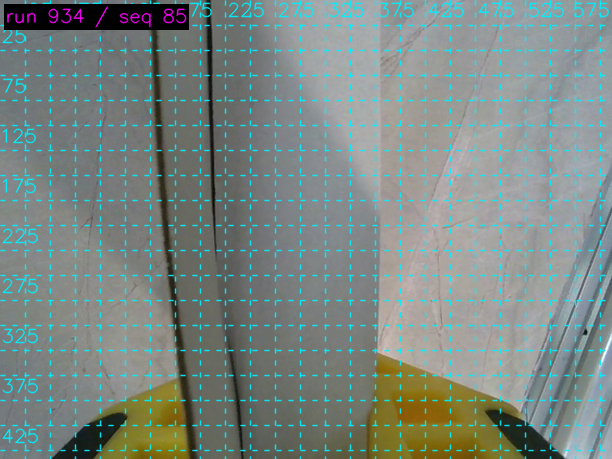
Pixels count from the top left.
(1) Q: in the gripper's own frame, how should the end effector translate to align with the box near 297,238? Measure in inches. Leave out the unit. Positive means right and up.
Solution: +0.0, +1.8
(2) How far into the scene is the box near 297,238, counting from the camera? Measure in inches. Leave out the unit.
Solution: 2.2
